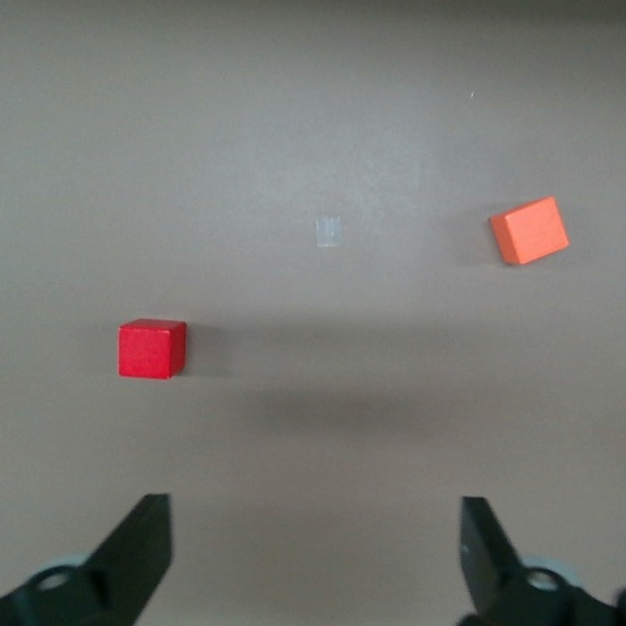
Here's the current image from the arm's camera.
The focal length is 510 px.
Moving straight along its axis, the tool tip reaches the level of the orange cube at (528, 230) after 31.8 centimeters.
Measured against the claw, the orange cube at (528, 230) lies right.
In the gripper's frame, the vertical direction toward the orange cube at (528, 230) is up.
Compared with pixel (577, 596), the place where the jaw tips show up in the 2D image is higher.
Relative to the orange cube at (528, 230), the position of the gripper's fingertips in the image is lower.
